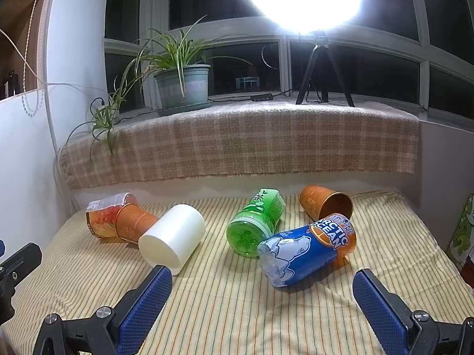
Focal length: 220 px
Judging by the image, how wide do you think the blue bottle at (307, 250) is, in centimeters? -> approx. 6.0 cm
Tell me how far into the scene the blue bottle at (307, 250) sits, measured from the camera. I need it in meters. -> approx. 0.250 m
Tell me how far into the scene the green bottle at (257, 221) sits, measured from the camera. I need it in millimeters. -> approx. 300 mm
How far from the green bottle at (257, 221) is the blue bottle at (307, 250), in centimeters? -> approx. 8.3 cm
